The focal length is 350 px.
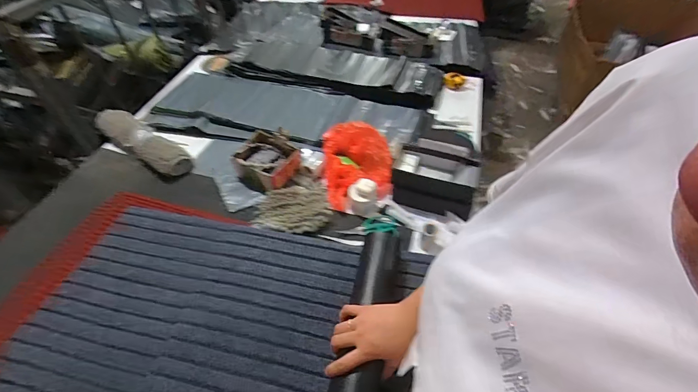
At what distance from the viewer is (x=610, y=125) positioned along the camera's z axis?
0.24 meters

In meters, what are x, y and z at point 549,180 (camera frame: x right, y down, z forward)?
(0.156, -0.012, 0.270)

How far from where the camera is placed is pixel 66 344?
64.5cm

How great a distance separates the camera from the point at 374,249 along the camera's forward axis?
0.71 metres

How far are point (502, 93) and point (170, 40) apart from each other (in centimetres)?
220.3

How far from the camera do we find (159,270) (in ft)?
2.47

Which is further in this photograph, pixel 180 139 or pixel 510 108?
pixel 510 108

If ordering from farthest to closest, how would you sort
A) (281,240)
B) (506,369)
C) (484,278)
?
1. (281,240)
2. (484,278)
3. (506,369)

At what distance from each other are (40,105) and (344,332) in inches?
57.30

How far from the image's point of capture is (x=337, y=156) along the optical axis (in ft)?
3.31

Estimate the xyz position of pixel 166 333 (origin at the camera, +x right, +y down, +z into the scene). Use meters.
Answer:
(-0.347, 0.262, 0.663)

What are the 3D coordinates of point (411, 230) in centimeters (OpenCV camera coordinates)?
(15.8, 8.7, 88.3)

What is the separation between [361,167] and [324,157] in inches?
4.37

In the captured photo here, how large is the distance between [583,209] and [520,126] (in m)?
2.30

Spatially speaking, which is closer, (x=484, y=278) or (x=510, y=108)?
(x=484, y=278)

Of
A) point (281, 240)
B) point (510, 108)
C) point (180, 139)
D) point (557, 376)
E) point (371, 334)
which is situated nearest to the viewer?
point (557, 376)

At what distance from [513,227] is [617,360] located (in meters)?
0.12

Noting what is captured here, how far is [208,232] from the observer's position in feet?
2.68

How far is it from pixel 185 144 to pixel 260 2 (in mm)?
1094

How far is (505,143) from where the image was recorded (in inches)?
85.90

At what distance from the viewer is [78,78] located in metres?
1.49

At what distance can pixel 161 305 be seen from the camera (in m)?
0.70

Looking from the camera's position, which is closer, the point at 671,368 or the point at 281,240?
the point at 671,368
